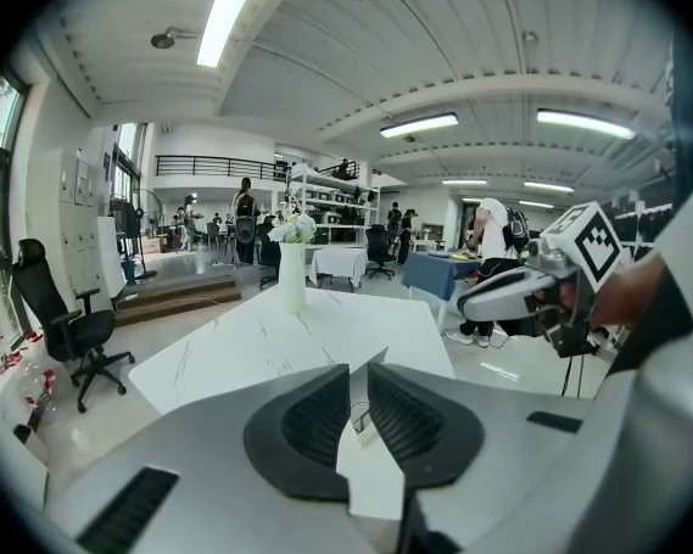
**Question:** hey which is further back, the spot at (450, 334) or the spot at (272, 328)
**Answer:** the spot at (450, 334)

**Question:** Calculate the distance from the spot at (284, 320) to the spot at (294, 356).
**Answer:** 0.2 metres

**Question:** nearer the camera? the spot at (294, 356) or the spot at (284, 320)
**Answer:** the spot at (294, 356)

